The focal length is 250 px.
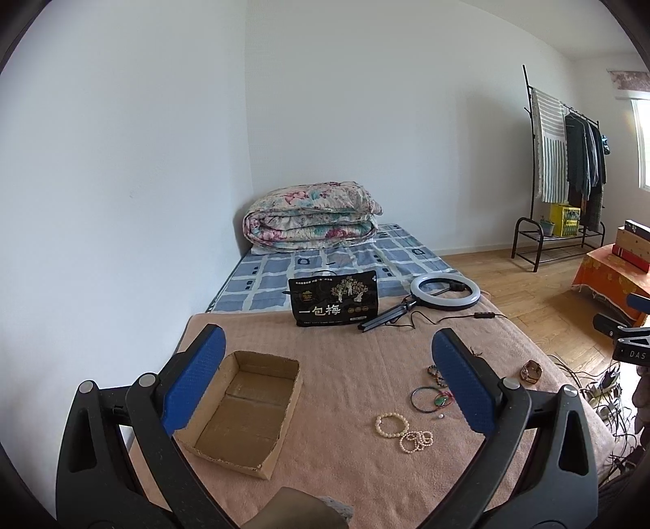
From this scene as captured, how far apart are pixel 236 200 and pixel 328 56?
124.9 cm

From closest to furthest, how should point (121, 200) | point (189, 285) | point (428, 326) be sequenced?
point (121, 200)
point (428, 326)
point (189, 285)

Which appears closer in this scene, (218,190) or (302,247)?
(218,190)

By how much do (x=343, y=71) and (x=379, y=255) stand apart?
135.6cm

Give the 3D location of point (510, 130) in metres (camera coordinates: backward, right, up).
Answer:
(-1.596, 1.666, 1.138)

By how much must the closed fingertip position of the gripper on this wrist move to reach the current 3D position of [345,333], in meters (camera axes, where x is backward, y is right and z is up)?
(-0.528, 0.054, -0.173)

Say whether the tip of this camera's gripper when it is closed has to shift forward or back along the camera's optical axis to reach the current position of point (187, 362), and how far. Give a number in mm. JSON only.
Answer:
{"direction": "back", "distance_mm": 50}

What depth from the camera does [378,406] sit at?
42.2cm

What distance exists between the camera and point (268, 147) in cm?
161.9

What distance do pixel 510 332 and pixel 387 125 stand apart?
157.8cm

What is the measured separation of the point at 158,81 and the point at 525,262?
257.0 centimetres

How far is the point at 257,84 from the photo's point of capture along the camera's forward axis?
1.44 metres

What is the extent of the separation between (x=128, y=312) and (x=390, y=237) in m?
1.40

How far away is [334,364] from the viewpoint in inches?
21.66

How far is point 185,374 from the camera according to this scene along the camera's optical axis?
76 mm

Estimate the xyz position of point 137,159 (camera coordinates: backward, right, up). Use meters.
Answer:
(-0.467, -0.478, 0.246)

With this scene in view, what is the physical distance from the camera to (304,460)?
0.32m

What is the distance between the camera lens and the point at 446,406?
388 millimetres

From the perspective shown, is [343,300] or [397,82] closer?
[343,300]

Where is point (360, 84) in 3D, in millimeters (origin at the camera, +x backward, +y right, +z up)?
(-1487, 252, 1242)

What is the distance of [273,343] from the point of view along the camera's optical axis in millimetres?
630

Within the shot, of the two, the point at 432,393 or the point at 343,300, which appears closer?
the point at 432,393

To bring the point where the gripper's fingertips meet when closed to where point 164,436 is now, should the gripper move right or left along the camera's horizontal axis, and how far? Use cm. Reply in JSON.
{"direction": "left", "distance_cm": 4.4}

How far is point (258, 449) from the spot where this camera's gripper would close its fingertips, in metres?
0.38

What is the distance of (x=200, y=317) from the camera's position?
2.376 feet

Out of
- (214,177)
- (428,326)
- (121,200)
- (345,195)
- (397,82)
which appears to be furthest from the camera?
(397,82)

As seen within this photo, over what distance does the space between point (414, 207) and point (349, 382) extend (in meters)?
1.61
